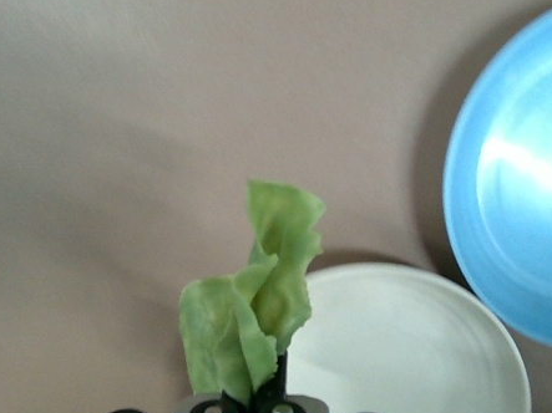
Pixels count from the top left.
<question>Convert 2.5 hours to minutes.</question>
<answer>2.5 hours is 150 minutes.</answer>
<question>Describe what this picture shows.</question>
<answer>A gripper at the bottom edge holds a wrinkled green lettuce leaf above a plain surface, with a whitish plate and a shiny blue dish to the right.</answer>
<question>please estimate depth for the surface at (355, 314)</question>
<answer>27.8 cm.</answer>
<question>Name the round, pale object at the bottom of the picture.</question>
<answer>It is a plate.</answer>
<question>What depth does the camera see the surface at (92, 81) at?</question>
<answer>26.0 cm.</answer>
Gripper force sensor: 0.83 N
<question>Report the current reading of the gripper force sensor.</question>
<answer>0.83 N</answer>
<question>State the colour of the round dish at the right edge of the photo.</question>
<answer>The dish at the right edge is blue.</answer>
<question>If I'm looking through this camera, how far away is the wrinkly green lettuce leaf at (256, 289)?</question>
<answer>14.0 cm.</answer>
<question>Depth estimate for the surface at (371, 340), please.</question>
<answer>28.2 cm.</answer>
